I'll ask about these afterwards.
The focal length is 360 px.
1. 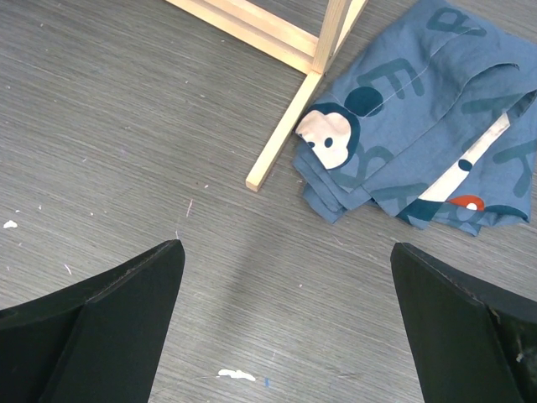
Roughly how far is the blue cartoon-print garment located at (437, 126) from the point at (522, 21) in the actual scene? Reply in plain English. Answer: Straight-line distance, the blue cartoon-print garment located at (437, 126) to the point at (522, 21): 20.2 centimeters.
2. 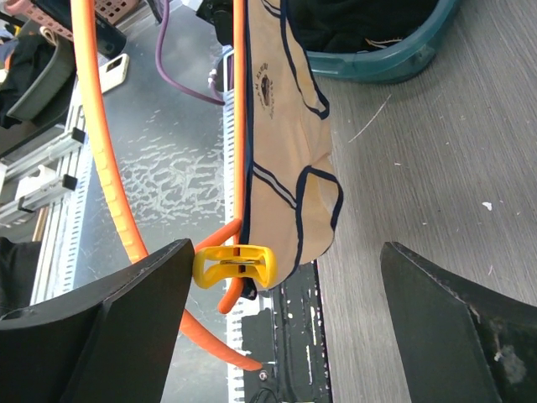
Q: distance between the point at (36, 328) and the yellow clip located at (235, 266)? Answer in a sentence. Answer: The yellow clip located at (235, 266) lies at a distance from the point at (36, 328) of about 8.6 centimeters.
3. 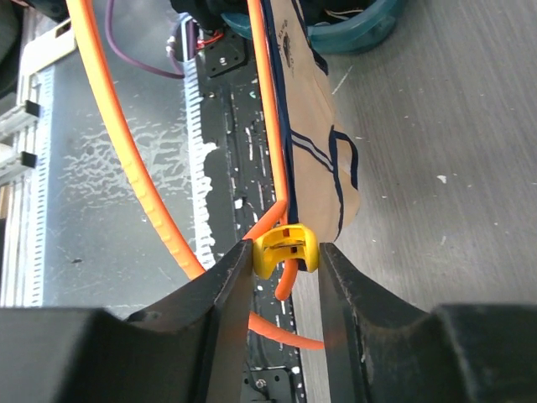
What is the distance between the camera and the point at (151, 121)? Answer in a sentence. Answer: From where the picture was taken, the point at (151, 121) is about 60.2 centimeters away.
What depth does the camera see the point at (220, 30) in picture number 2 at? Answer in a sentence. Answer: Seen from the camera, the point at (220, 30) in picture number 2 lies at a depth of 51.5 centimeters.
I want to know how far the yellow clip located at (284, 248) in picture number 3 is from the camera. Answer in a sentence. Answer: From the lens, the yellow clip located at (284, 248) in picture number 3 is about 14.4 centimeters away.
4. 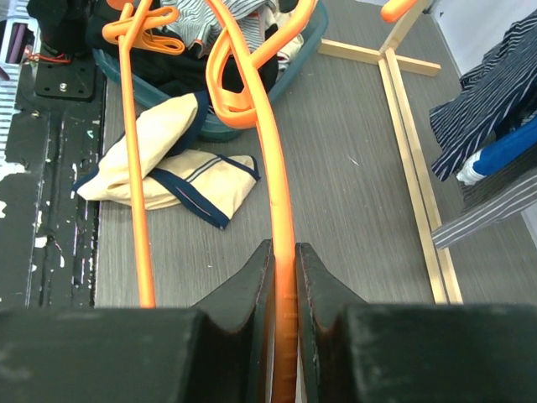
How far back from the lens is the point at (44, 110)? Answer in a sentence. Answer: The distance from the camera to the point at (44, 110) is 49.6 centimeters.
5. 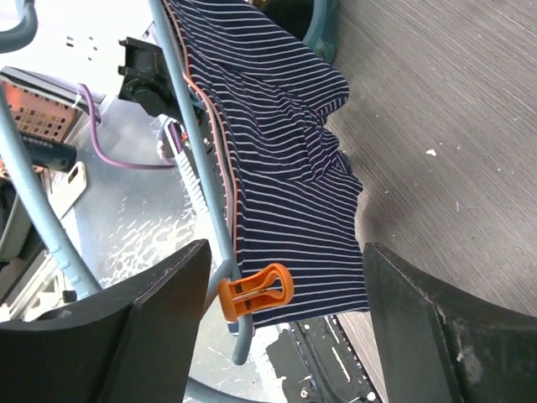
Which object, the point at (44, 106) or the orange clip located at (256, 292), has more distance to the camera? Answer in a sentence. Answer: Comparing how far the point at (44, 106) and the orange clip located at (256, 292) are from the camera, the farther is the point at (44, 106).
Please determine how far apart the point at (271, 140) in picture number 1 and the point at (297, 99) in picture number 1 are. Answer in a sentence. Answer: A string stretched from the point at (271, 140) in picture number 1 to the point at (297, 99) in picture number 1 would measure 4.8 centimeters.
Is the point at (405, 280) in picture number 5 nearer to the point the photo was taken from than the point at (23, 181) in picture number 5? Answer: Yes.
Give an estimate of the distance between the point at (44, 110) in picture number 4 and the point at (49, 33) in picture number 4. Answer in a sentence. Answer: The direct distance between the point at (44, 110) in picture number 4 and the point at (49, 33) in picture number 4 works out to 10.1 centimeters.
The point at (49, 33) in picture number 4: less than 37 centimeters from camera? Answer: No.
